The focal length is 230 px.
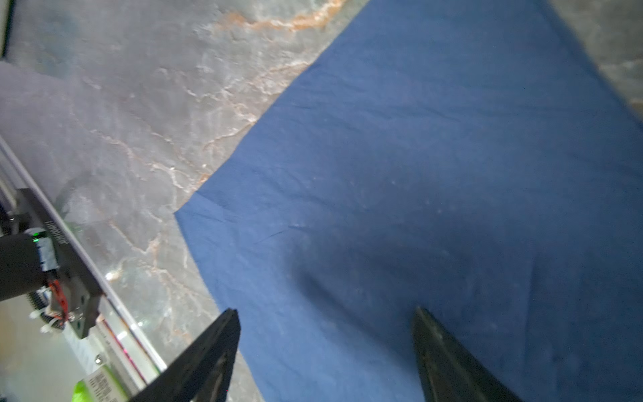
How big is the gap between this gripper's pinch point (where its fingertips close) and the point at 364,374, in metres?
0.040

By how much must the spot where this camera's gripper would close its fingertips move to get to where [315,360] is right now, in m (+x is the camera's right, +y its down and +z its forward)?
(-0.004, 0.033, 0.026)

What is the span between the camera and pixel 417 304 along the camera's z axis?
0.095 metres

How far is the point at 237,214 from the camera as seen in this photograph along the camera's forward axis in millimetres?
134

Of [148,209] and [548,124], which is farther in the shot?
[148,209]

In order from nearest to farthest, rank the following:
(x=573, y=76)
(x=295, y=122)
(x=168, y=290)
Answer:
(x=573, y=76)
(x=295, y=122)
(x=168, y=290)

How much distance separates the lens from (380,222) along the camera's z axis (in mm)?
98

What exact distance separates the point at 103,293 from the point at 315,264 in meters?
0.258

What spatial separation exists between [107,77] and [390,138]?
23.9 centimetres

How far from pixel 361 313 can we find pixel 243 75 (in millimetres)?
132

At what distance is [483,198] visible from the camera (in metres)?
0.082

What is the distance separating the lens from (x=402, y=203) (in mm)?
94

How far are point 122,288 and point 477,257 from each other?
28.2cm

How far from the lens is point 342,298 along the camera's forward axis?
11.0 cm

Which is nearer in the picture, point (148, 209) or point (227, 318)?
point (227, 318)

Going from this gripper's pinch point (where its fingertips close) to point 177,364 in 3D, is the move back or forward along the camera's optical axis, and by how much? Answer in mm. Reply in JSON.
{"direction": "back", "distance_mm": 27}

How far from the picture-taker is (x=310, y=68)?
0.107 m

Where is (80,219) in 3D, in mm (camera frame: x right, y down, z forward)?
(-256, 25, 236)

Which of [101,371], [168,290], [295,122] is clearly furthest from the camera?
[101,371]

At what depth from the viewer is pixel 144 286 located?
192mm

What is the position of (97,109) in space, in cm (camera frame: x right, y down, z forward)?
(-20.1, -7.0, 19.9)

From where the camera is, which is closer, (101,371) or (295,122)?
(295,122)

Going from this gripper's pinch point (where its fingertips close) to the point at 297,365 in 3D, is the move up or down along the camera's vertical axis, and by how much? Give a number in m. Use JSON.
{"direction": "down", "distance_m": 0.040}

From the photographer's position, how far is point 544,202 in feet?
0.244

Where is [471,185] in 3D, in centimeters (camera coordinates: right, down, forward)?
(5.4, -0.3, 8.3)

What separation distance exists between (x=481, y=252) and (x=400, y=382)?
0.218ft

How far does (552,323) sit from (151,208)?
0.239 meters
